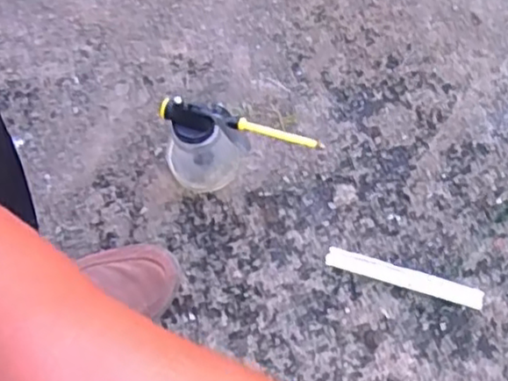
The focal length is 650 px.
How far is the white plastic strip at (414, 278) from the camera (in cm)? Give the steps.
Edge pixels: (326, 255), (483, 301)
Actual span ≈ 17.8 cm
Span in the image = √((483 − 326)² + (301 − 255)²) = 164 px
Depth = focal length × actual span ÷ span in the image = 650 × 17.8 ÷ 164 = 70.5 cm
